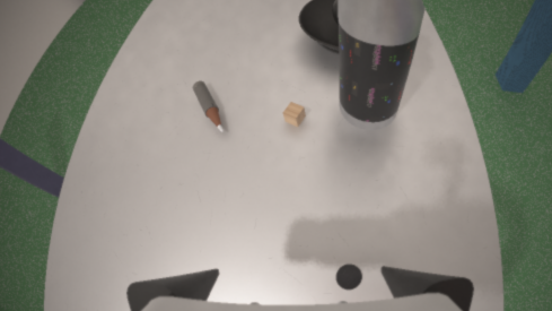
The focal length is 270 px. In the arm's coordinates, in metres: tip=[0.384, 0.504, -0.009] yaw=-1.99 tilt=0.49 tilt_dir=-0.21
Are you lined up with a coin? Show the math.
Coin: pixel (349, 276)
Going straight down, the gripper lands at: (310, 276)
Error right in the picture ≈ 0.035 m
Error up in the picture ≈ -0.002 m
Picture right, in the arm's axes = (cos(yaw), sin(yaw)) = (cos(-1.99), sin(-1.99)) = (-0.407, -0.913)
Picture up, in the arm's axes = (-sin(yaw), cos(yaw)) = (0.913, -0.407)
Move = error right * picture right + error up * picture up = 0.035 * (-0.407, -0.913) + (-0.002) * (0.913, -0.407) = (-0.016, -0.031) m
Goal = tip + move = (0.384, 0.504) + (-0.016, -0.031) = (0.368, 0.473) m
Length of the move = sqrt((-0.016)^2 + (-0.031)^2) = 0.035 m
Lined up (within 0.02 m)? 0.035 >= 0.02, so no
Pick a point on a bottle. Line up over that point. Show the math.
Bottle: pixel (377, 28)
Going straight down, the gripper lands at: (310, 276)
Error right in the picture ≈ 0.062 m
Error up in the picture ≈ 0.148 m
Picture right, in the arm's axes = (cos(yaw), sin(yaw)) = (cos(-1.99), sin(-1.99)) = (-0.407, -0.913)
Picture up, in the arm's axes = (-sin(yaw), cos(yaw)) = (0.913, -0.407)
Move = error right * picture right + error up * picture up = 0.062 * (-0.407, -0.913) + 0.148 * (0.913, -0.407) = (0.110, -0.117) m
Goal = tip + move = (0.384, 0.504) + (0.110, -0.117) = (0.494, 0.387) m
Length of the move = sqrt(0.110^2 + (-0.117)^2) = 0.161 m
Lined up before moving (within 0.02 m)? 0.161 >= 0.02, so no
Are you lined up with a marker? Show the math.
Marker: pixel (208, 103)
Going straight down, the gripper lands at: (310, 276)
Error right in the picture ≈ -0.115 m
Error up in the picture ≈ 0.192 m
Picture right, in the arm's axes = (cos(yaw), sin(yaw)) = (cos(-1.99), sin(-1.99)) = (-0.407, -0.913)
Picture up, in the arm's axes = (-sin(yaw), cos(yaw)) = (0.913, -0.407)
Move = error right * picture right + error up * picture up = -0.115 * (-0.407, -0.913) + 0.192 * (0.913, -0.407) = (0.222, 0.027) m
Goal = tip + move = (0.384, 0.504) + (0.222, 0.027) = (0.606, 0.531) m
Length of the move = sqrt(0.222^2 + 0.027^2) = 0.224 m
Lined up (within 0.02 m)? 0.224 >= 0.02, so no
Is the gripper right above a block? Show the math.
Block: pixel (294, 114)
Going straight down, the gripper lands at: (310, 276)
Error right in the picture ≈ -0.012 m
Error up in the picture ≈ 0.161 m
Picture right, in the arm's axes = (cos(yaw), sin(yaw)) = (cos(-1.99), sin(-1.99)) = (-0.407, -0.913)
Picture up, in the arm's axes = (-sin(yaw), cos(yaw)) = (0.913, -0.407)
Move = error right * picture right + error up * picture up = -0.012 * (-0.407, -0.913) + 0.161 * (0.913, -0.407) = (0.152, -0.055) m
Goal = tip + move = (0.384, 0.504) + (0.152, -0.055) = (0.536, 0.449) m
Length of the move = sqrt(0.152^2 + (-0.055)^2) = 0.162 m
Lined up (within 0.02 m)? 0.162 >= 0.02, so no
